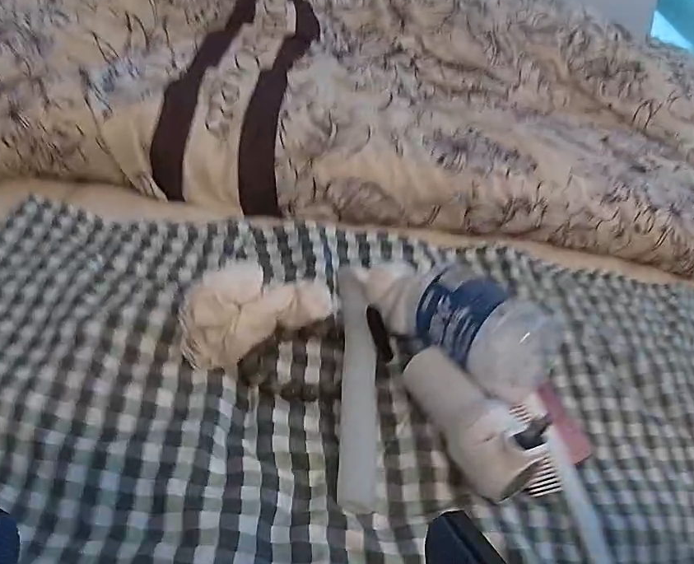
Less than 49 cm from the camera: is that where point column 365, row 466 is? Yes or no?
Yes
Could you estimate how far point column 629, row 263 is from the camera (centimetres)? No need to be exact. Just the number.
51
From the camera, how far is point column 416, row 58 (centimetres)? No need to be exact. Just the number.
69
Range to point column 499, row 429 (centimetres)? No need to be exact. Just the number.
25
